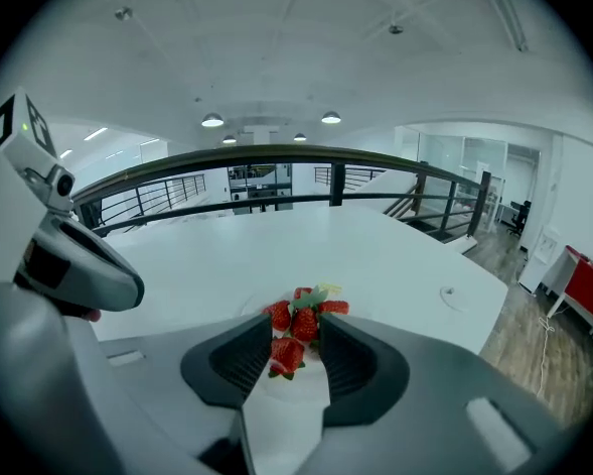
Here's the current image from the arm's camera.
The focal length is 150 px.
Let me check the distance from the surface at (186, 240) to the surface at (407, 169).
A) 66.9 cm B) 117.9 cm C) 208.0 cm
B) 117.9 cm
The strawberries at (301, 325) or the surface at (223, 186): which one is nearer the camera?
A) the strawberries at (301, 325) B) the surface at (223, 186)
A) the strawberries at (301, 325)
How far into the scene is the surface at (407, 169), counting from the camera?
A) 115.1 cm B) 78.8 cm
B) 78.8 cm
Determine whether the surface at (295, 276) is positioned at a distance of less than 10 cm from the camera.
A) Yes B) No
B) No
